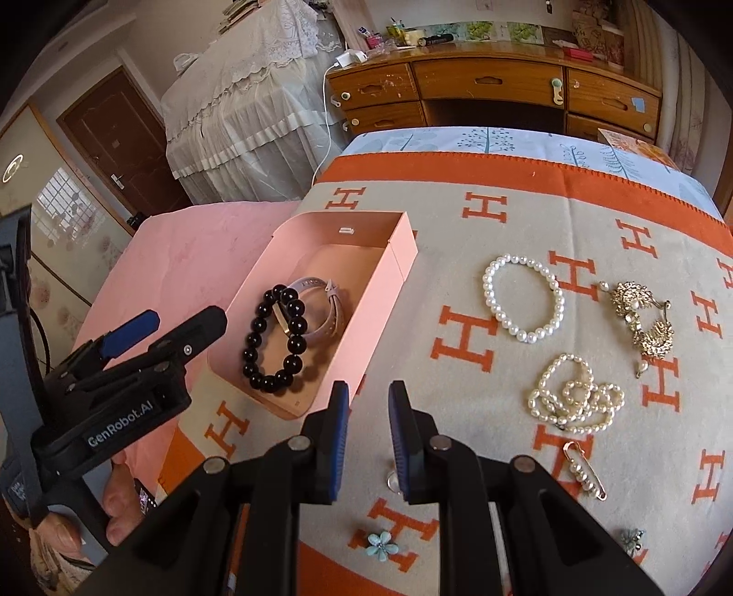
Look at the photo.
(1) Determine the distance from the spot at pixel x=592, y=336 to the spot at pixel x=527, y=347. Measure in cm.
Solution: 5.6
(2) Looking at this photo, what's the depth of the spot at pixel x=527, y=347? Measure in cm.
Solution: 17.5
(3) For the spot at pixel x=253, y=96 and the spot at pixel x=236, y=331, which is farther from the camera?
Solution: spot at pixel x=253, y=96
